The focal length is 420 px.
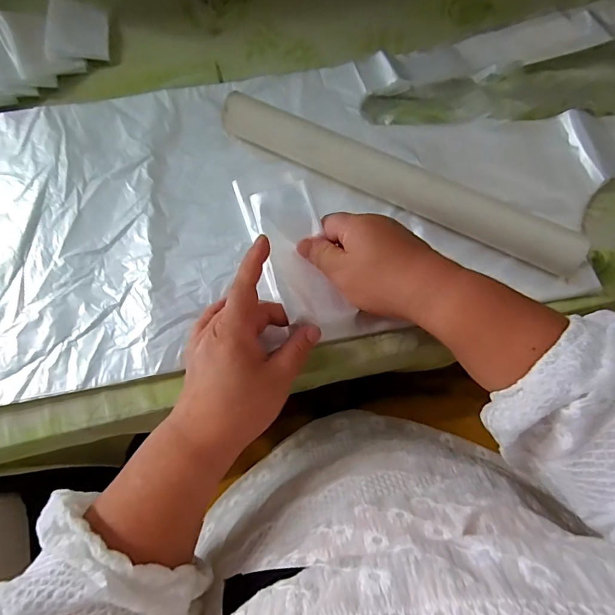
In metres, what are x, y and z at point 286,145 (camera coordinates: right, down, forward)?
(-0.021, -0.160, 0.418)

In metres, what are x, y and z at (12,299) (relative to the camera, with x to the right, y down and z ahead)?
(-0.270, -0.007, 0.385)

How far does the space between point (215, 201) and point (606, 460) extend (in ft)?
1.22

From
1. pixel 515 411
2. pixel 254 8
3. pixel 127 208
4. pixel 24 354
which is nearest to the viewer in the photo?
pixel 515 411

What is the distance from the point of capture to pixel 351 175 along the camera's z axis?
0.41 m

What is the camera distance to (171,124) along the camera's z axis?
448mm

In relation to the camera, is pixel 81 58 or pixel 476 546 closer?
pixel 476 546

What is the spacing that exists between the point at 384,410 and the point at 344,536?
0.27 m

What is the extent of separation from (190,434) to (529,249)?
32.5cm

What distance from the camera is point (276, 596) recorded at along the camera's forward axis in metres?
0.21

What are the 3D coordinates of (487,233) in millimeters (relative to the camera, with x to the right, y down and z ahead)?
(166, -68, 392)

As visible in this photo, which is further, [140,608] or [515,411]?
[515,411]

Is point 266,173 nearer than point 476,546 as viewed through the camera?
No

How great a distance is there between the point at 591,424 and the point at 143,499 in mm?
275

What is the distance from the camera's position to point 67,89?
0.47 metres

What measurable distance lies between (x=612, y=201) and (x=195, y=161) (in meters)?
0.42

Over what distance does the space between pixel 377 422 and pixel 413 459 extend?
0.300ft

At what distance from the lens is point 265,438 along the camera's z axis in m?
0.47

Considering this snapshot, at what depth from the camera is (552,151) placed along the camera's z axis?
431mm

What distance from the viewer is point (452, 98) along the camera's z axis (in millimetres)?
459

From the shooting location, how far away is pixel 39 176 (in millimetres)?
425

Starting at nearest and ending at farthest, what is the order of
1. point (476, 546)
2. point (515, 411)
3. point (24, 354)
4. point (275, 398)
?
point (476, 546)
point (515, 411)
point (275, 398)
point (24, 354)

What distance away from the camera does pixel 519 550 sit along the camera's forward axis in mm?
201
